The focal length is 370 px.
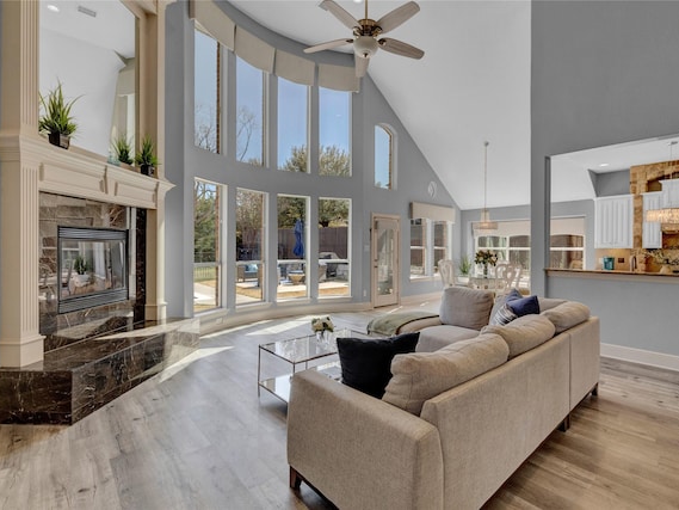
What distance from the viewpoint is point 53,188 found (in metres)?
3.24

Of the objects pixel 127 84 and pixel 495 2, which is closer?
pixel 127 84

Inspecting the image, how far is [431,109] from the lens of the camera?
25.1 feet

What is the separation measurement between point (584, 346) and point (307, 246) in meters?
5.07

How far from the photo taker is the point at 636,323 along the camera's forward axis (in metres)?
4.09

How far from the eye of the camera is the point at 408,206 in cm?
858

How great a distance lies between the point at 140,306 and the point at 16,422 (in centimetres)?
189

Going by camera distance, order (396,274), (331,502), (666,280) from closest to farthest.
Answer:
(331,502) → (666,280) → (396,274)

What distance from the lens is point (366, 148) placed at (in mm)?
7604

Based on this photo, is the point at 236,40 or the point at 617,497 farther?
the point at 236,40

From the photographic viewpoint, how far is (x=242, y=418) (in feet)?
9.29

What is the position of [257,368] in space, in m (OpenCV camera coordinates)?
(-0.86, 1.20, 3.94)

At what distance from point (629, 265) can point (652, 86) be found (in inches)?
166

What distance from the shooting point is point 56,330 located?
3.48 metres

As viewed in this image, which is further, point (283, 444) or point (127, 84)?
point (127, 84)

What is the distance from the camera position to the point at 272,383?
3299 mm

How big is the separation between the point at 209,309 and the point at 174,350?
155 cm

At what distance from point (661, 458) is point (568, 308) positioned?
106 cm

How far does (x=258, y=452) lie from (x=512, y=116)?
23.2 feet

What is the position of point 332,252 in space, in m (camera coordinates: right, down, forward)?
(-0.13, -0.05, 7.42)

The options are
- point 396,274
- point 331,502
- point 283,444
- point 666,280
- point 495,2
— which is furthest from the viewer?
point 396,274

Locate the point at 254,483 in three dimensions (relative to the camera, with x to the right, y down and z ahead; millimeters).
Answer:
(-466, 1262, 2065)

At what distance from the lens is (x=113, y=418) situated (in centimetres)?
288
